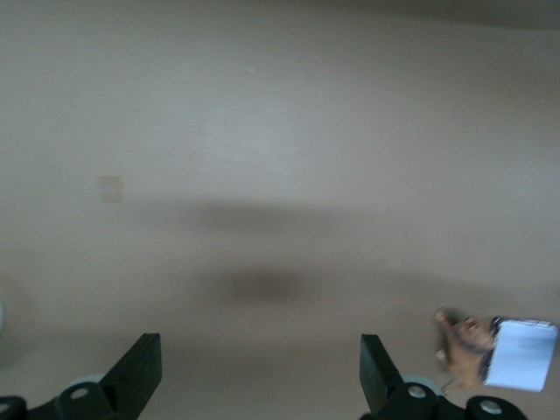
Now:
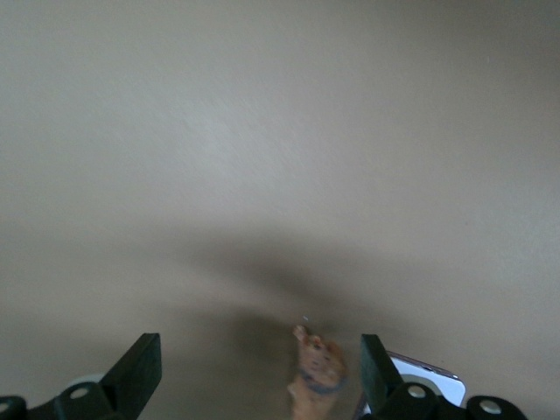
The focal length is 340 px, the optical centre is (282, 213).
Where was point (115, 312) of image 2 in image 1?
[317, 328]
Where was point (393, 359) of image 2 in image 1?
[507, 320]
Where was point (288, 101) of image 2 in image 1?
[412, 160]
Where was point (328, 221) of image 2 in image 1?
[451, 237]
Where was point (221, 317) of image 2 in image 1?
[388, 316]
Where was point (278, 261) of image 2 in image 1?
[421, 270]
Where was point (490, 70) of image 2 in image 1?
[548, 108]
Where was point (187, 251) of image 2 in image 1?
[359, 277]
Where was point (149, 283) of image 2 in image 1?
[337, 304]
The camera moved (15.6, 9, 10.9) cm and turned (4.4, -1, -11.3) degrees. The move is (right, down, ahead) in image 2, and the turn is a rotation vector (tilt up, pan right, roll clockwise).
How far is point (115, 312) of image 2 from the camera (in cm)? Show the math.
Match in image 1: (317, 328)
Lens distortion: small
Corrected for the turn = (317, 328) rotated by (-4.4, 1, 11.3) degrees = (298, 363)
Parallax in x = 298 - 115 = 183 px
Pixels from centre = 298 - 282 = 16 px
Depth = (focal length × move right - pixels from centre × move ahead) / parallax = (340 × 15.6 - 16 × 10.9) / 183 = (5304 - 174.4) / 183 = 5129.6 / 183 = 28.0 cm
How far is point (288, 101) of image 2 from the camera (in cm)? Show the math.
Match in image 1: (412, 160)
Lens distortion: small
Corrected for the turn = (412, 160) rotated by (-4.4, 1, 11.3) degrees = (423, 213)
Parallax in x = 423 - 288 = 135 px
Pixels from centre = 423 - 282 = 141 px
Depth = (focal length × move right - pixels from centre × move ahead) / parallax = (340 × 15.6 - 141 × 10.9) / 135 = (5304 - 1536.9) / 135 = 3767.1 / 135 = 27.9 cm
